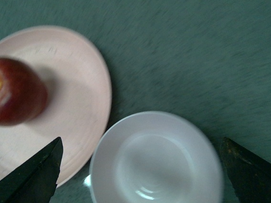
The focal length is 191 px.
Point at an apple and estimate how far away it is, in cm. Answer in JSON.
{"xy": [5, 91], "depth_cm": 19.5}
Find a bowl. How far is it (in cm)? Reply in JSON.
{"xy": [155, 166], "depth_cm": 22.0}
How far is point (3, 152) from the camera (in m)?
0.249
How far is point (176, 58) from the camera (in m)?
0.255
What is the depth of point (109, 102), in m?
0.226
